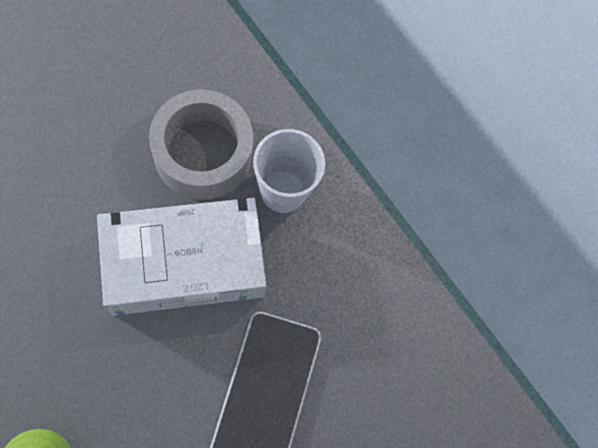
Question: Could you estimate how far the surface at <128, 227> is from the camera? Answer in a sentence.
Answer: It's 723 mm away.

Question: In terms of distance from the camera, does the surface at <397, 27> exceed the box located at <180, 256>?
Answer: Yes.

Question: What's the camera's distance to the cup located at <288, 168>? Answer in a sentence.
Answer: It's about 803 mm away.

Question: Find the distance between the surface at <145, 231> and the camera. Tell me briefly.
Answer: Roughly 723 mm.

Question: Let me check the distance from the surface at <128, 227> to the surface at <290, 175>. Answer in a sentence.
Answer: It's about 187 mm.

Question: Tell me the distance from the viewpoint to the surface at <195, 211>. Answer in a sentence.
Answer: Its depth is about 733 mm.

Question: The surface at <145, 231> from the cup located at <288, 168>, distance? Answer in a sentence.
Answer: I'd say 172 mm.

